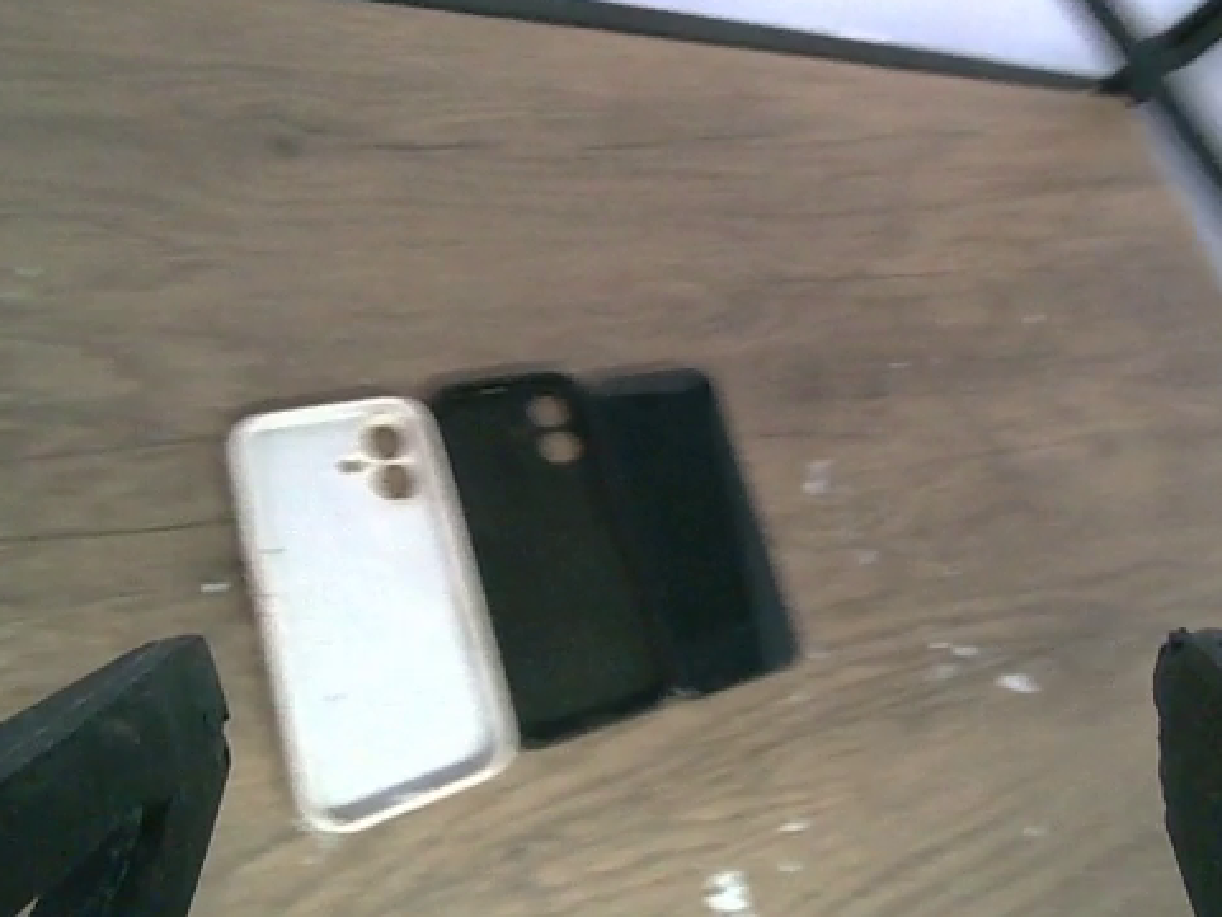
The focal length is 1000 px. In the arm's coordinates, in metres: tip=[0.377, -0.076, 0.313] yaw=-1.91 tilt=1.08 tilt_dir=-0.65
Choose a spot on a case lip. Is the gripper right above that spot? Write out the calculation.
Case lip: at (316, 819)
Spot straight below the gripper: (227, 879)
Offset right in the image ≈ 0.024 m
Offset up in the image ≈ 0.018 m
Image right, in the arm's axes = (cos(yaw), sin(yaw)) = (cos(-1.91), sin(-1.91)) = (-0.333, -0.943)
Image up, in the arm's axes = (-sin(yaw), cos(yaw)) = (0.943, -0.333)
Move = offset right × image right + offset up × image up = 0.024 × (-0.333, -0.943) + 0.018 × (0.943, -0.333) = (0.009, -0.029) m
New position = tip + move = (0.377, -0.076) + (0.009, -0.029) = (0.386, -0.105) m
Distance to move = √(0.009² + (-0.029)²) = 0.030 m
Lined up (within 0.02 m)? 0.030 ≥ 0.02, so no
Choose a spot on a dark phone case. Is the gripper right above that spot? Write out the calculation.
Dark phone case: at (671, 461)
Spot straight below the gripper: (227, 879)
Offset right in the image ≈ 0.156 m
Offset up in the image ≈ 0.176 m
Image right, in the arm's axes = (cos(yaw), sin(yaw)) = (cos(-1.91), sin(-1.91)) = (-0.333, -0.943)
Image up, in the arm's axes = (-sin(yaw), cos(yaw)) = (0.943, -0.333)
Move = offset right × image right + offset up × image up = 0.156 × (-0.333, -0.943) + 0.176 × (0.943, -0.333) = (0.114, -0.206) m
New position = tip + move = (0.377, -0.076) + (0.114, -0.206) = (0.491, -0.282) m
Distance to move = √(0.114² + (-0.206)²) = 0.235 m
Lined up (within 0.02 m)? 0.235 ≥ 0.02, so no
